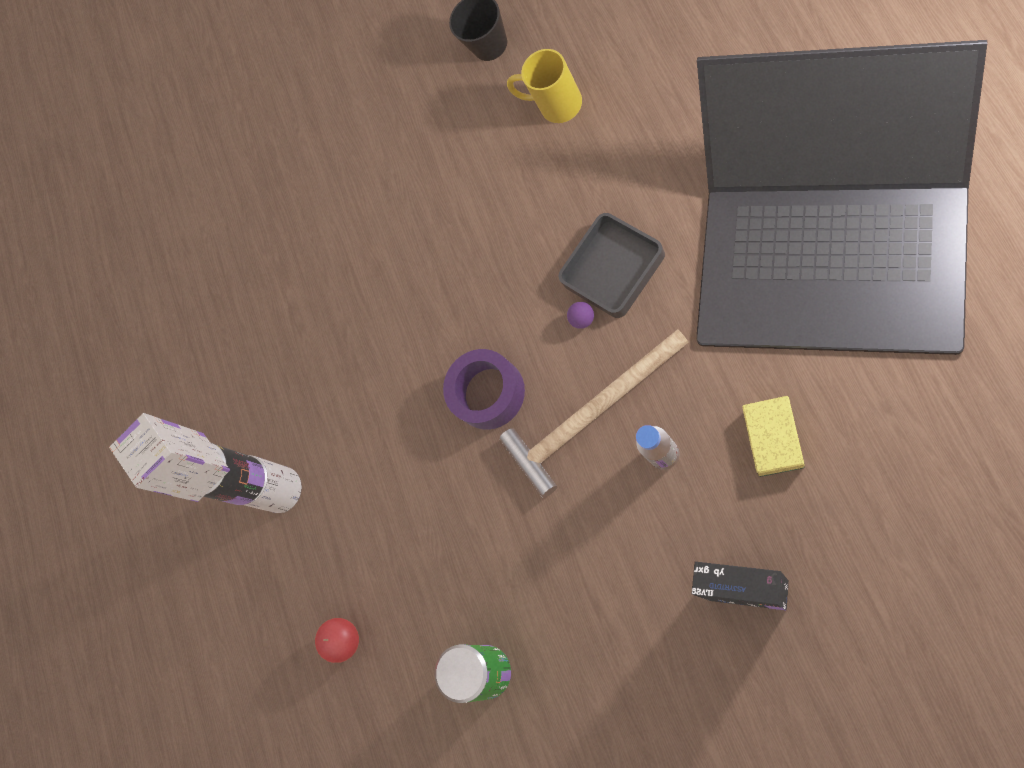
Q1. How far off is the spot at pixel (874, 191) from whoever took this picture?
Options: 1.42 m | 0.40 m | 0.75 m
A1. 1.42 m

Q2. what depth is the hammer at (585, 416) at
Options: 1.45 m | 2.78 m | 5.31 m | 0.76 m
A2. 1.45 m

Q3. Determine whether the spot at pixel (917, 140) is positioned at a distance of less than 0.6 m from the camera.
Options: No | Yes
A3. No

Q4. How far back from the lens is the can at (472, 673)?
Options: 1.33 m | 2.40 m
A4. 1.33 m

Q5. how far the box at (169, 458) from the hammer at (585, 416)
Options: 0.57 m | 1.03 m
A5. 0.57 m

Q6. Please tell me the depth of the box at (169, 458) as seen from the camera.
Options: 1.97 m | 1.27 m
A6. 1.27 m

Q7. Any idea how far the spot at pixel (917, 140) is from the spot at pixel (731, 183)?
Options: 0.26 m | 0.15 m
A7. 0.26 m

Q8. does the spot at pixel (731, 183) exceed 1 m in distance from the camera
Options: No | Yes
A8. Yes

